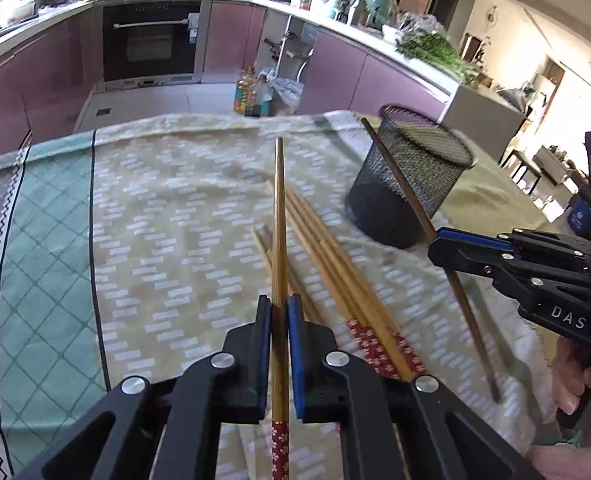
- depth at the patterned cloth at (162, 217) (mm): 205
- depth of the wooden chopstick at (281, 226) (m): 0.15
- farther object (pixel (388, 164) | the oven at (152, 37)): oven at (152, 37)
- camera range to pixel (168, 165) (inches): 10
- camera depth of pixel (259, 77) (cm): 161
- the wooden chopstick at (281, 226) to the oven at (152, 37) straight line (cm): 232
